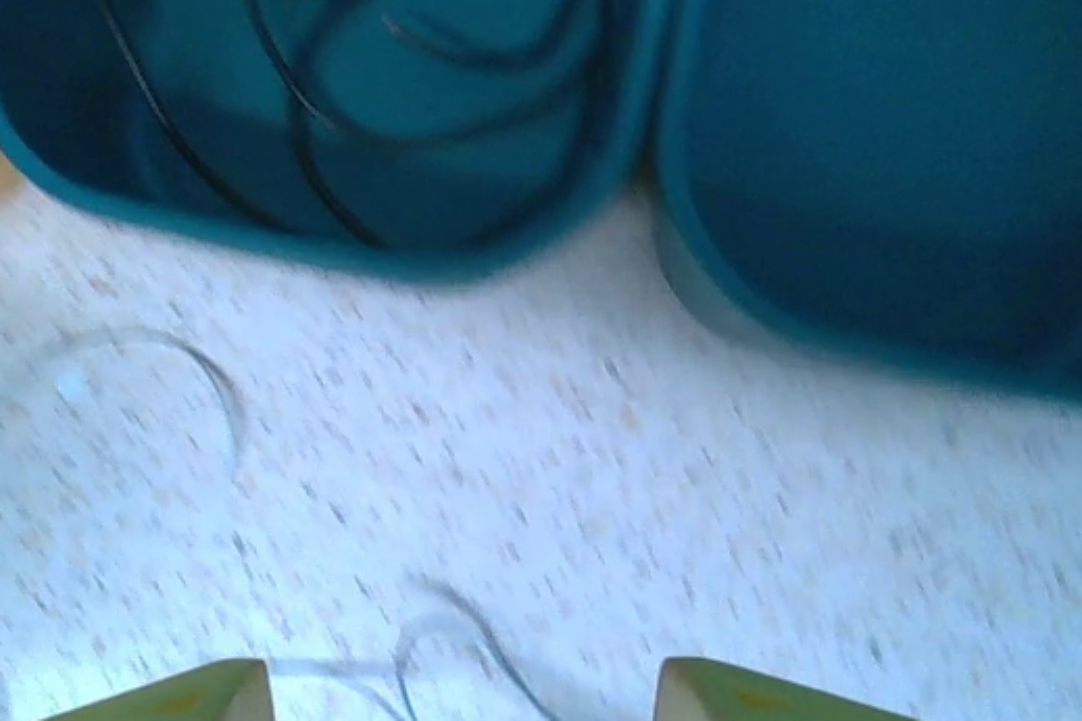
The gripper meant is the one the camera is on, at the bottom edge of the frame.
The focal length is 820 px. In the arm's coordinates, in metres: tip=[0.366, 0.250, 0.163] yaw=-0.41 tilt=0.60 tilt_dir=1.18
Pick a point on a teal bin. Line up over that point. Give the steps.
Teal bin: at (386, 82)
Where the gripper would land: (469, 589)
Gap right in the image ≈ -0.023 m
Gap up in the image ≈ 0.157 m
Image right, in the arm's axes = (cos(yaw), sin(yaw)) = (cos(-0.41), sin(-0.41)) = (0.917, -0.399)
Image up, in the arm's axes = (-sin(yaw), cos(yaw)) = (0.399, 0.917)
Move = gap right · image right + gap up · image up = -0.023 · (0.917, -0.399) + 0.157 · (0.399, 0.917) = (0.042, 0.153) m
Target = tip + move = (0.366, 0.250) + (0.042, 0.153) = (0.408, 0.403) m
Length of the move = √(0.042² + 0.153²) = 0.159 m
Lined up before moving (within 0.02 m)? 0.159 ≥ 0.02, so no
